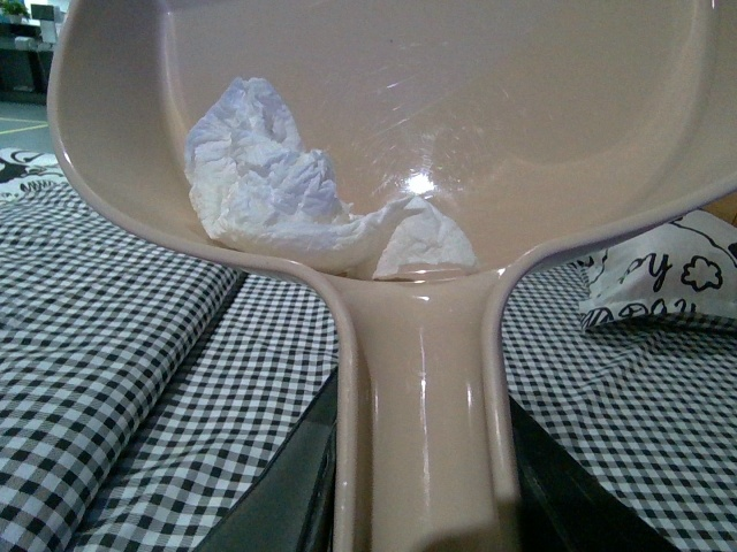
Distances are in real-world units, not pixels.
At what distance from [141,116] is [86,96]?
0.066ft

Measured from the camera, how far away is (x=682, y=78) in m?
0.154

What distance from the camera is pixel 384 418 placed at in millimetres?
78

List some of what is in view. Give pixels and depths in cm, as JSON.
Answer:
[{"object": "crumpled white paper trash", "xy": [278, 184], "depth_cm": 12.3}, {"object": "pale pinkish-beige plastic dustpan", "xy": [552, 138], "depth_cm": 16.1}]

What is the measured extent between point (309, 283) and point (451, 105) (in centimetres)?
11.2

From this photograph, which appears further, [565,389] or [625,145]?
[565,389]

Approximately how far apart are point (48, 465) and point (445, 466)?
1.408 ft

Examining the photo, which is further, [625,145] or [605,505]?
[625,145]

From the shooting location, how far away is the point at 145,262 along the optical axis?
694mm

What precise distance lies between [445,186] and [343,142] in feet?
0.134

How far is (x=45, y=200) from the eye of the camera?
34.71 inches

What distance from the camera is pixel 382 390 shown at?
0.081 m

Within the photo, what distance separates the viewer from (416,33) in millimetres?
175

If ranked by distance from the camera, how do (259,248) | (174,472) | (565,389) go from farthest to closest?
(565,389) > (174,472) > (259,248)

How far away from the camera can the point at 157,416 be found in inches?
21.19

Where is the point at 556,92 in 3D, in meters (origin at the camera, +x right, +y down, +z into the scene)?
(0.068, -0.068, 0.164)

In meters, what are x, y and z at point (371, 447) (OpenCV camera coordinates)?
(0.001, 0.027, 0.076)

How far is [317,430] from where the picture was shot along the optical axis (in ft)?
0.247
